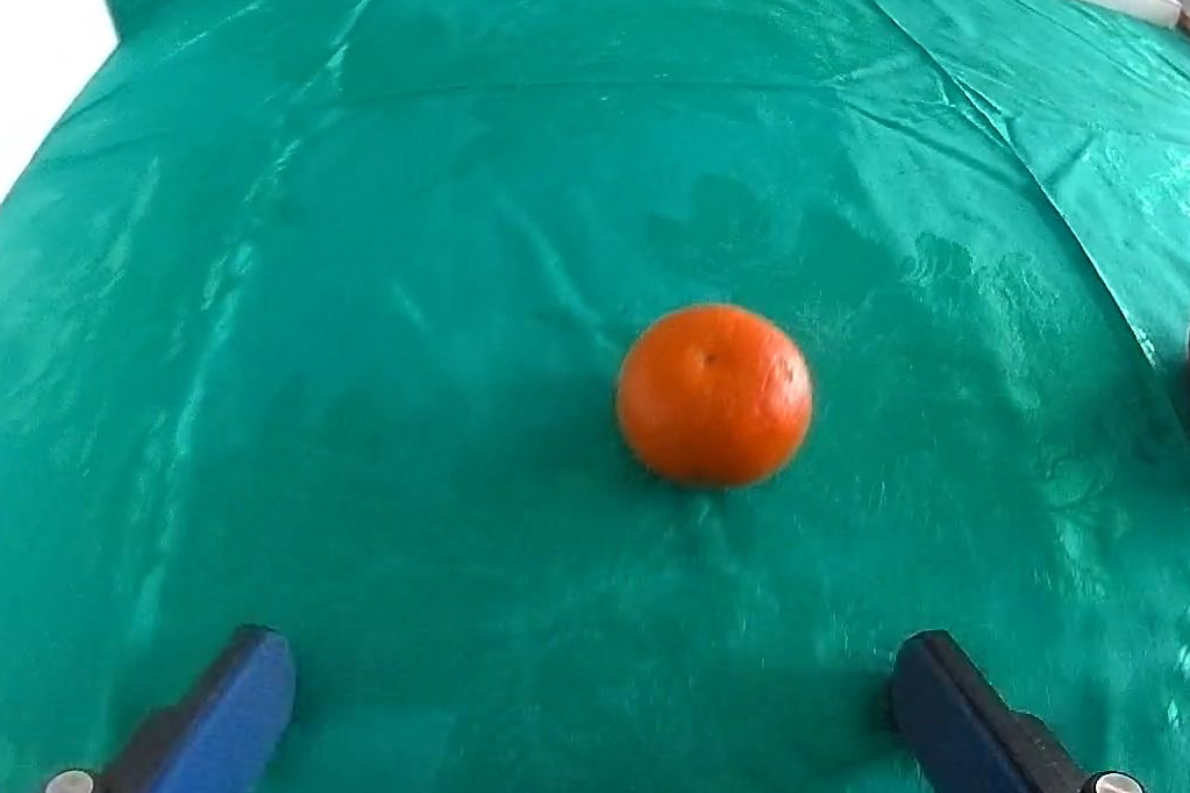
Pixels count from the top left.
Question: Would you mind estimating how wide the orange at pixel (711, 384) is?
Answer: 3.4 centimetres.

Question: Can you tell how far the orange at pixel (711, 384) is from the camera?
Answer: 11.7 centimetres.

